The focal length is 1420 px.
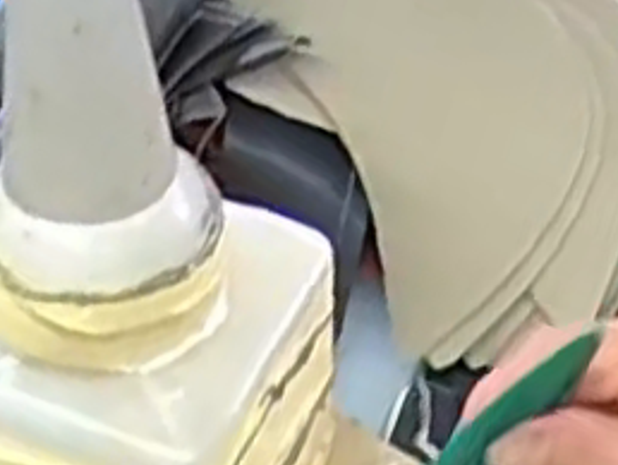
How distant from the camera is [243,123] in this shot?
1.908 feet

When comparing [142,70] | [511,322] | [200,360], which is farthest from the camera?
[511,322]

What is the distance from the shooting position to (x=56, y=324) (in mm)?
364

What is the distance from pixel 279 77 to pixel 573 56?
0.385 feet

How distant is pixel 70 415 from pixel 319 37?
0.239 m

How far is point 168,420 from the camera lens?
369 mm

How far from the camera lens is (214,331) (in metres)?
0.389

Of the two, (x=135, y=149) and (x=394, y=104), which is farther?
(x=394, y=104)

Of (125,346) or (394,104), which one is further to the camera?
(394,104)

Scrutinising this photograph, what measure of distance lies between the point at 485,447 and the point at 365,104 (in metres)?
0.220

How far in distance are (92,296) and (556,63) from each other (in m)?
0.271

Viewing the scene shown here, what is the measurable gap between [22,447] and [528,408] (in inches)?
5.27

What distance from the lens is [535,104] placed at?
0.565 m

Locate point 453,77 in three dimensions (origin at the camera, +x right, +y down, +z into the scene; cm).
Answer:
(5.7, -6.1, 55.9)

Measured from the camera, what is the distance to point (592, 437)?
372mm

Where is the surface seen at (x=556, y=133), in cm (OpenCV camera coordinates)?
(9.7, -3.9, 56.6)

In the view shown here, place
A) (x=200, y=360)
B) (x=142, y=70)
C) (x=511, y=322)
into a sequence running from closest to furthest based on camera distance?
(x=142, y=70) → (x=200, y=360) → (x=511, y=322)

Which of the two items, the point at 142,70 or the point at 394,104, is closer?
the point at 142,70

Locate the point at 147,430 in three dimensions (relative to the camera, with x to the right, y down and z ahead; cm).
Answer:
(-4.2, 5.2, 37.0)

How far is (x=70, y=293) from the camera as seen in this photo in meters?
0.361

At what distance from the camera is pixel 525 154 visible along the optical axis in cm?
56.7

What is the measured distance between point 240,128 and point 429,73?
8.1 centimetres

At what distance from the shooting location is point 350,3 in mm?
555
